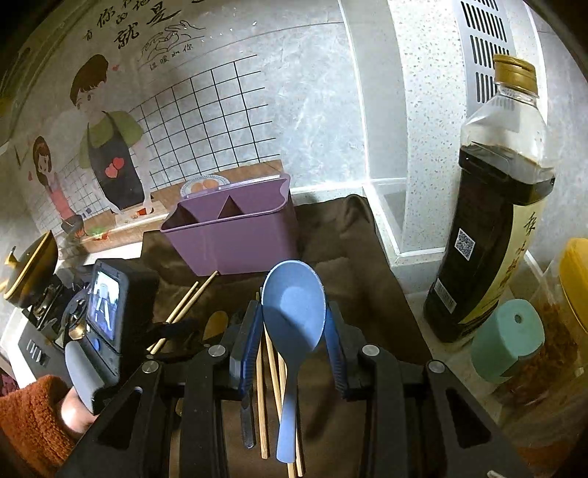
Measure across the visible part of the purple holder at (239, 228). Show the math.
Physical size ≈ 13.5 cm
Opposite edges: (221, 185), (239, 273)
Apparent size = √((239 − 221)² + (273 − 185)²) = 90 px
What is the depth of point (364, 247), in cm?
26.6
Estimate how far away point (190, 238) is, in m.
0.290
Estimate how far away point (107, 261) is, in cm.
14.2
